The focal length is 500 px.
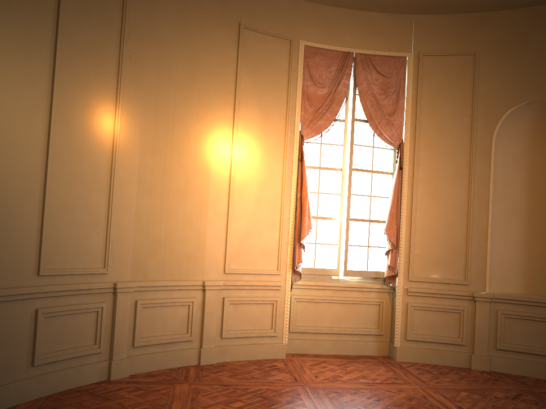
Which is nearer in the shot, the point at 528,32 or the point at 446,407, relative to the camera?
the point at 446,407

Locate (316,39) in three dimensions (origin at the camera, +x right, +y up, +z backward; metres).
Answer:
(0.53, 1.99, -6.09)

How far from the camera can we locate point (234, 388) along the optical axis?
445cm

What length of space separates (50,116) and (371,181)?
12.2 feet

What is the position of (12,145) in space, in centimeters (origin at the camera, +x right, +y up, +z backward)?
(-191, 43, -376)

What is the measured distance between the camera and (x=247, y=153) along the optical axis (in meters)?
5.70

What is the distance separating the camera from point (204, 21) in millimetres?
5456

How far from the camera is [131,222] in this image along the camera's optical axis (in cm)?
480

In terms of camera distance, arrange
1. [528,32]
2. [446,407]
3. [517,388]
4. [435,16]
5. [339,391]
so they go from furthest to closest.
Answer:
[435,16] > [528,32] > [517,388] > [339,391] > [446,407]

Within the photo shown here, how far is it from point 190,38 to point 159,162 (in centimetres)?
137

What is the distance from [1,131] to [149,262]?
1839 millimetres

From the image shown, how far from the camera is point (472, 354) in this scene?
18.5 ft

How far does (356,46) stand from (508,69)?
5.97 feet

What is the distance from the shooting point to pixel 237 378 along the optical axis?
477 centimetres

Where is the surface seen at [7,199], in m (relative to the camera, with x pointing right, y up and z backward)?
(-1.94, 0.03, -3.73)

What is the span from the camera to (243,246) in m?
5.62

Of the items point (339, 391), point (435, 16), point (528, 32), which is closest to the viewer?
point (339, 391)

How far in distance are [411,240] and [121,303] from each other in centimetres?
339

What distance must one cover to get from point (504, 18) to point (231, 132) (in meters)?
3.53

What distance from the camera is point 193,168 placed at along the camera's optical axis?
5.32 m

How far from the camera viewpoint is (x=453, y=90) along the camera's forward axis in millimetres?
6043

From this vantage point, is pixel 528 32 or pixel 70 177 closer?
pixel 70 177
